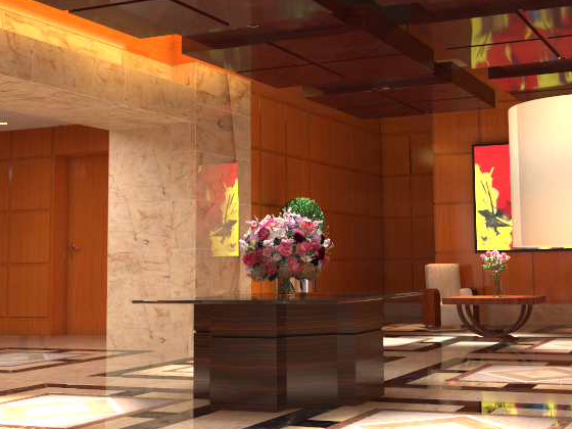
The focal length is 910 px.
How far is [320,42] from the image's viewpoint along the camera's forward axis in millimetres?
9370

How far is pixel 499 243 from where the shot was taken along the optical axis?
14.0 metres

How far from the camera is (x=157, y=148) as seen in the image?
11456 millimetres

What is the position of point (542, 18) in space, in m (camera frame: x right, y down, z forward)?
(2.45, -1.87, 8.39)

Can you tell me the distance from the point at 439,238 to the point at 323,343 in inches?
337

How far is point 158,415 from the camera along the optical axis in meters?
6.16

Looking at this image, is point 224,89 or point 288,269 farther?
point 224,89

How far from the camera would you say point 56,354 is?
10.8 m

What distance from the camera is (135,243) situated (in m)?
11.5

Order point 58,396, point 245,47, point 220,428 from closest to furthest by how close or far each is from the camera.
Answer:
point 220,428, point 58,396, point 245,47

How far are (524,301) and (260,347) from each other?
18.3 feet

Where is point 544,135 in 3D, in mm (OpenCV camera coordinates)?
(488, -149, 1666)

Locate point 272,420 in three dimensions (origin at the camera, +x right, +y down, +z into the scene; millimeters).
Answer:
(-80, 1294, 5810)

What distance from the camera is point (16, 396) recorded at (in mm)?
7295

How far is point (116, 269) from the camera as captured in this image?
38.2 ft

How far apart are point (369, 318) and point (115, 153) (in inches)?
240

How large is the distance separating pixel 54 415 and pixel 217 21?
4008 mm

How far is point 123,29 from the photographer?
351 inches

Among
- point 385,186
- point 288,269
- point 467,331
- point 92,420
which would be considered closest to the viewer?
point 92,420

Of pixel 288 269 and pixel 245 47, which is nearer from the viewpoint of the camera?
pixel 288 269

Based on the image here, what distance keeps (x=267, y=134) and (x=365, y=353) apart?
739 cm

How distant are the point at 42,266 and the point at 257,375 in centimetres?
848

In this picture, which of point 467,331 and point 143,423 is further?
point 467,331
